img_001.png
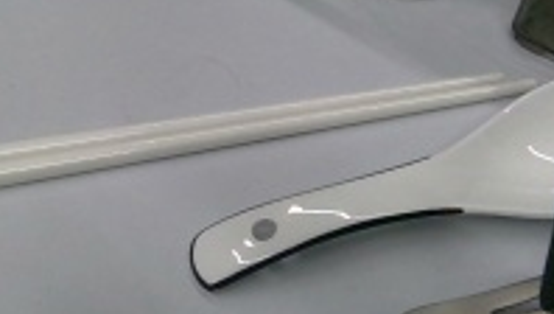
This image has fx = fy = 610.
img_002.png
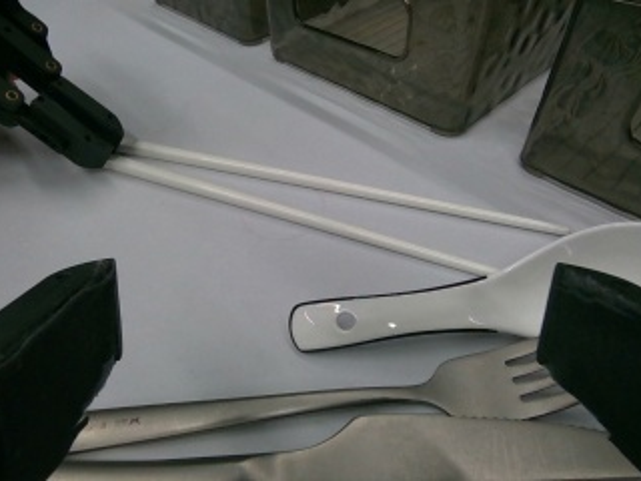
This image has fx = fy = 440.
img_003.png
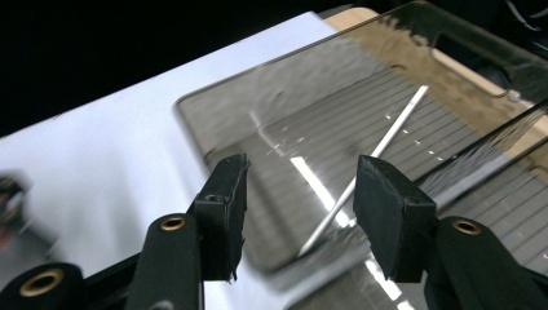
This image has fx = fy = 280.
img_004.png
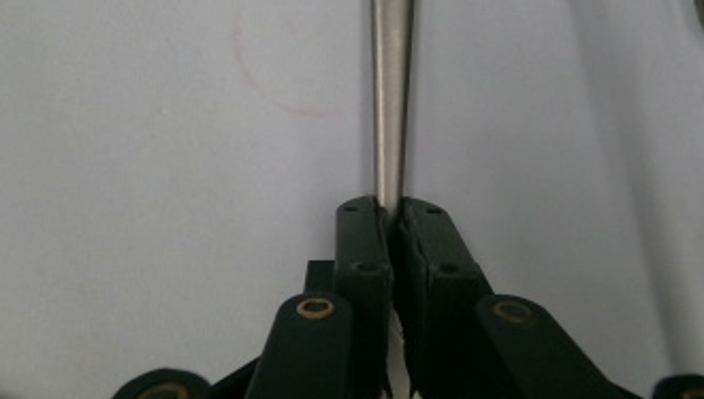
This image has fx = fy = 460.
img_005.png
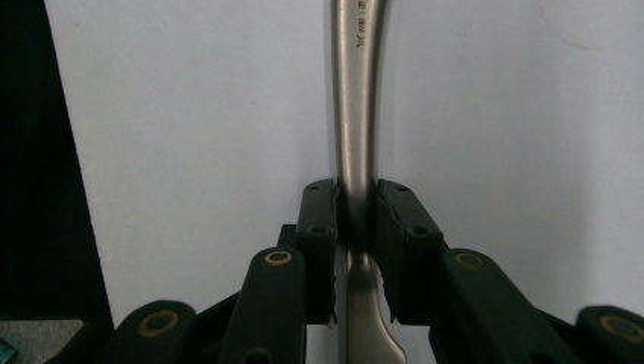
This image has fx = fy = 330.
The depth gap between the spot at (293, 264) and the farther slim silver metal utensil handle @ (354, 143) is 0.9 inches.
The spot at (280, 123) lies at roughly 4.0 inches from the camera.
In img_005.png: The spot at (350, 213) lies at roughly 3.5 inches from the camera.
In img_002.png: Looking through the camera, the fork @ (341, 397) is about 5.6 inches away.
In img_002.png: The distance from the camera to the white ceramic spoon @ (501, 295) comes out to 6.4 inches.
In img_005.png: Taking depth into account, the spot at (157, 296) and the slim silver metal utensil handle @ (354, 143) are 3.3 inches apart.
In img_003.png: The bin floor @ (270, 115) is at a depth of 11.6 inches.
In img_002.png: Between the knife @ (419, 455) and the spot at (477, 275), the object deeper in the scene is the spot at (477, 275).
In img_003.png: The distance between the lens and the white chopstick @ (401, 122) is 11.1 inches.
